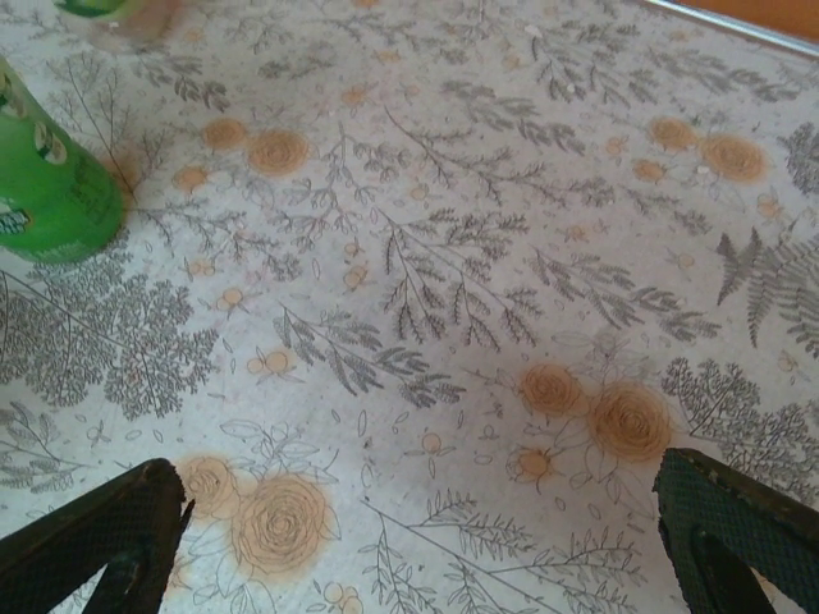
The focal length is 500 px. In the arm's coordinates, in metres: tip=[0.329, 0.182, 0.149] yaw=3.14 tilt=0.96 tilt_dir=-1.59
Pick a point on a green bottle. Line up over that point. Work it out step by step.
Green bottle: pixel (45, 179)
Spot straight below the gripper: (416, 532)
Error right in the picture ≈ -0.177 m
Error up in the picture ≈ 0.153 m
Picture right, in the arm's axes = (cos(yaw), sin(yaw)) = (cos(3.14), sin(3.14)) = (-1.000, 0.002)
Picture up, in the arm's axes = (-sin(yaw), cos(yaw)) = (-0.002, -1.000)
Move = error right · picture right + error up · picture up = -0.177 · (-1.000, 0.002) + 0.153 · (-0.002, -1.000) = (0.177, -0.153) m
New position = tip + move = (0.329, 0.182) + (0.177, -0.153) = (0.506, 0.029) m
Distance to move = √(0.177² + (-0.153)²) = 0.234 m
Already lined up (within 0.02 m)? 0.234 ≥ 0.02, so no
